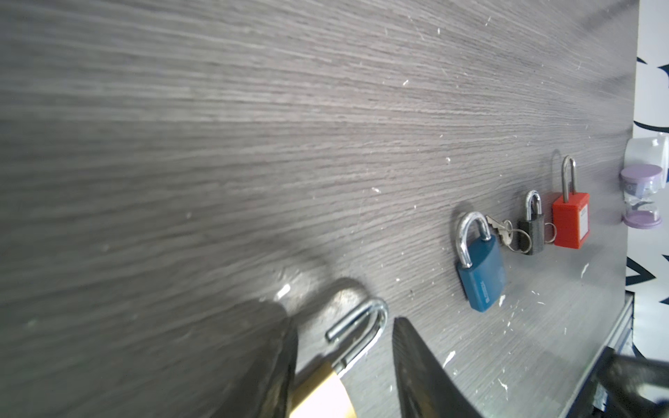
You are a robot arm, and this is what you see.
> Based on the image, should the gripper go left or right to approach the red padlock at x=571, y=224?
Right
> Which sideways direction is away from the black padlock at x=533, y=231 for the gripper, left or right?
Left
